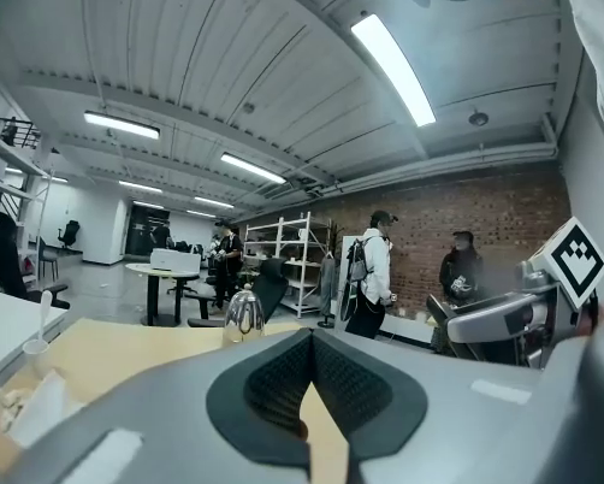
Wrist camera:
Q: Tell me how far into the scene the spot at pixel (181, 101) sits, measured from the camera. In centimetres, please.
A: Depth: 177 centimetres.
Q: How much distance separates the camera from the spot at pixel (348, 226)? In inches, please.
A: Somewhere near 137 inches.
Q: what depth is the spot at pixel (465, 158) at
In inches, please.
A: About 67 inches from the camera.
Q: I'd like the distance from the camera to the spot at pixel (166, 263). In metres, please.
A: The spot at pixel (166, 263) sits about 2.04 metres away.
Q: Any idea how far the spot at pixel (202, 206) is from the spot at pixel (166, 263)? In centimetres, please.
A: Roughly 388 centimetres in a straight line.
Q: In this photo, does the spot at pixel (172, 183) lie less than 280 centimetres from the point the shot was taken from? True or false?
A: false
